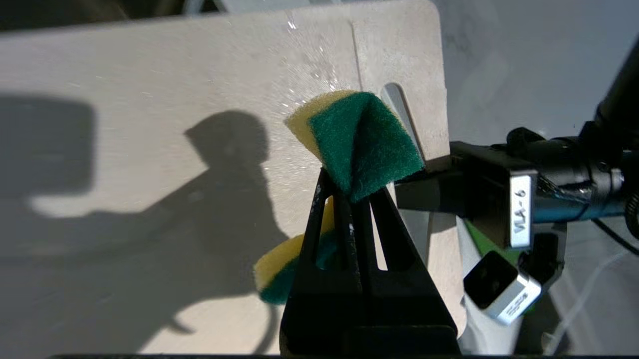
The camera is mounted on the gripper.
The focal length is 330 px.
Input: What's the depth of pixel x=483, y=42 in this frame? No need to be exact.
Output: about 44 cm
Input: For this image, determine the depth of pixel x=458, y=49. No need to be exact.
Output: about 46 cm
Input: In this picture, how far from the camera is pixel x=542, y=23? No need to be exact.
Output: about 40 cm
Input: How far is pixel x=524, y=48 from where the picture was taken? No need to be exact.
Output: about 42 cm
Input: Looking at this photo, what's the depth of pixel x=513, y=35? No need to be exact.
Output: about 42 cm
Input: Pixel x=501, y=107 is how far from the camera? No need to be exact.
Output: about 47 cm
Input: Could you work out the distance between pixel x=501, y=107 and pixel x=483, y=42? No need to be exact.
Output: about 10 cm
